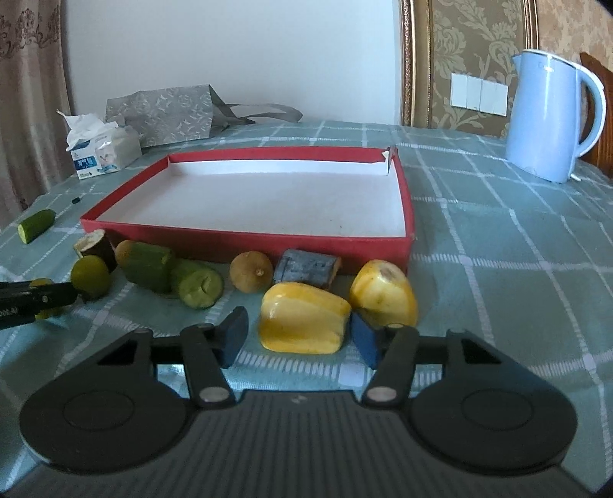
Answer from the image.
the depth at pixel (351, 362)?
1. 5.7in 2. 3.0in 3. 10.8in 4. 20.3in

1

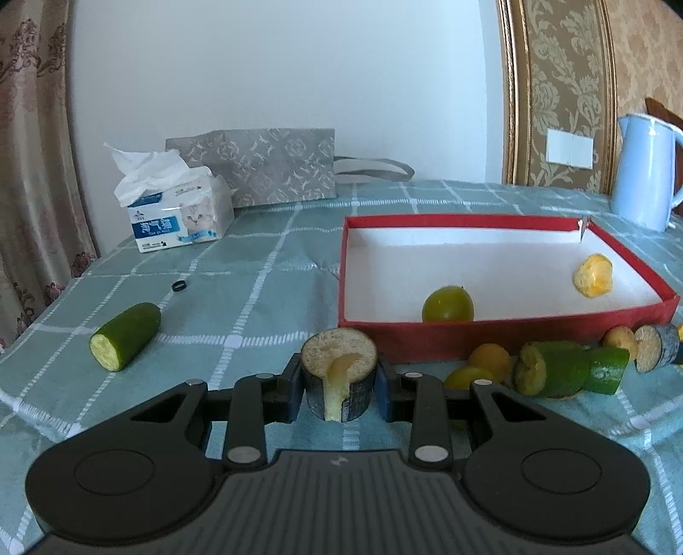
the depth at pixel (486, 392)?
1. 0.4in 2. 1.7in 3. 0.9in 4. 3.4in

4

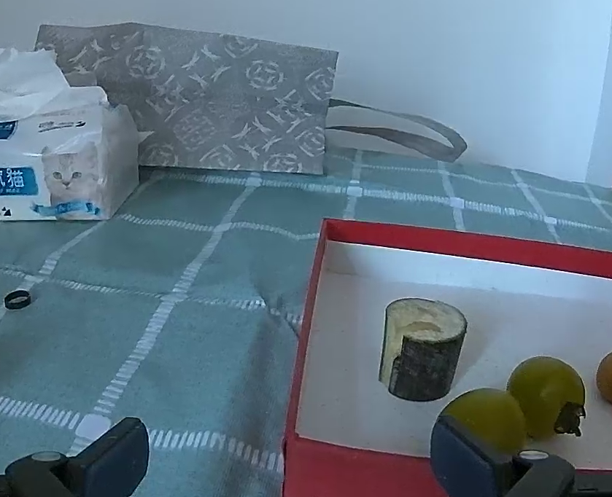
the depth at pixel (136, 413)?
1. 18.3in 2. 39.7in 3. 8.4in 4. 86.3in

3

